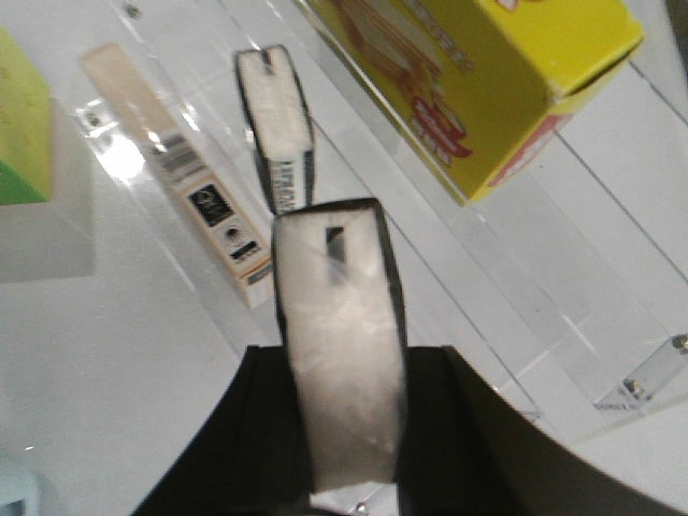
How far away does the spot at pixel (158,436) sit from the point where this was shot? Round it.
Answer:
Approximately 33 cm.
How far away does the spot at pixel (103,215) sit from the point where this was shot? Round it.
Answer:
Approximately 37 cm.
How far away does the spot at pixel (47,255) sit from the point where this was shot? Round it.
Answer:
Approximately 35 cm.
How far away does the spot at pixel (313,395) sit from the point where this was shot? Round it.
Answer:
Approximately 9 cm.
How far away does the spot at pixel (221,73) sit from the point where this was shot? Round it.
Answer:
Approximately 40 cm.
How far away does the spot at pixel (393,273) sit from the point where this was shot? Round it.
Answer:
Approximately 10 cm.
